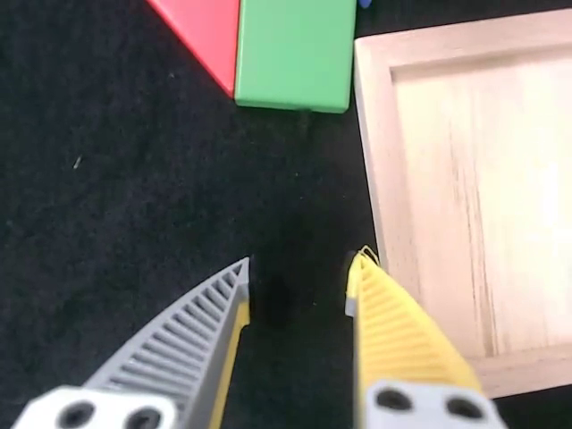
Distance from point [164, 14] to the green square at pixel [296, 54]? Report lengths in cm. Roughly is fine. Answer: 4 centimetres
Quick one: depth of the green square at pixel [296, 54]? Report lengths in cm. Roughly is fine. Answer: 12 centimetres
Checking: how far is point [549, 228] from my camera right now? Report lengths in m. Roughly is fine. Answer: 0.14 metres
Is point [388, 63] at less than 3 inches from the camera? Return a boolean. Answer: False
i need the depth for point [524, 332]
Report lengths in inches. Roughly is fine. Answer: 5 inches
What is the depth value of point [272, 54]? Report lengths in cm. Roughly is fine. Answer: 12 centimetres
